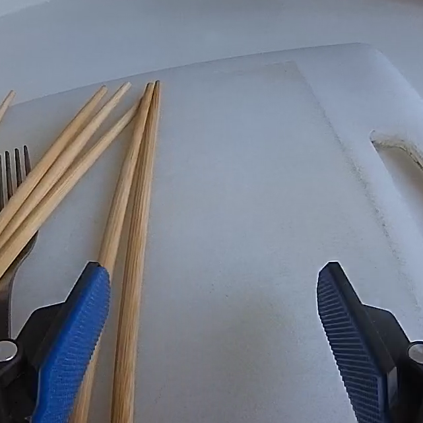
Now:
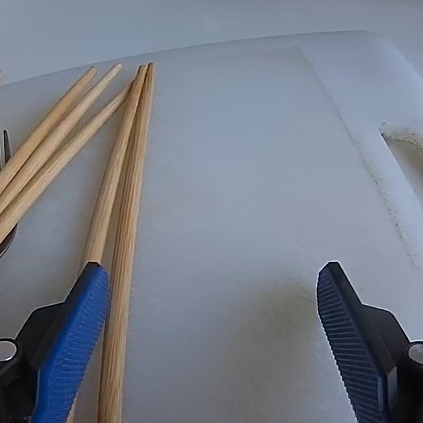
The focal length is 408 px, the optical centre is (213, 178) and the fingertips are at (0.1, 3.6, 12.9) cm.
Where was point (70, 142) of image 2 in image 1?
[85, 155]
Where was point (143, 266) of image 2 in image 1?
[153, 267]
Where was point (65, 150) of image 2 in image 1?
[81, 162]
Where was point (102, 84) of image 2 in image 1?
[113, 101]
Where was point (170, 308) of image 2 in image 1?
[178, 304]
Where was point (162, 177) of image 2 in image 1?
[170, 185]
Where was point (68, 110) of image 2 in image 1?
[83, 125]
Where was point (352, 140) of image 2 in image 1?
[340, 146]
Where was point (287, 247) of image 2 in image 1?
[285, 249]
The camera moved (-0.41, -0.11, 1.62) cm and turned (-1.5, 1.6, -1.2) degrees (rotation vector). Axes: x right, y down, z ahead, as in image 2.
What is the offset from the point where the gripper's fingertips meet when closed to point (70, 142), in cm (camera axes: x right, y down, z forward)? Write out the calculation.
Match in image 1: (85, 155)
Lens distortion: small
With the camera's turn undone = (85, 155) rotated by (1.5, -1.6, 1.2) degrees = (73, 141)
Disparity in x = 73 - 70 = 3 px, too small to triangulate
Depth ≈ 16.8 cm
Right of the camera ≈ -6.2 cm
Down from the camera ≈ -1.5 cm
From the fingertips = (right, down, depth) - fingertips = (-6.2, -1.5, 16.8) - (0.1, 3.6, 12.9) = (-6.3, -5.1, 3.9) cm
Between the fingers? no
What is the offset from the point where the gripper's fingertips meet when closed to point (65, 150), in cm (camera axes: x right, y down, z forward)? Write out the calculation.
Match in image 1: (81, 162)
Lens distortion: small
With the camera's turn undone = (81, 162) rotated by (1.5, -1.6, 1.2) degrees = (69, 148)
Disparity in x = 69 - 65 = 4 px, too small to triangulate
Depth ≈ 16.5 cm
Right of the camera ≈ -6.3 cm
Down from the camera ≈ -1.2 cm
From the fingertips = (right, down, depth) - fingertips = (-6.3, -1.2, 16.5) - (0.1, 3.6, 12.9) = (-6.4, -4.8, 3.6) cm
Between the fingers? no
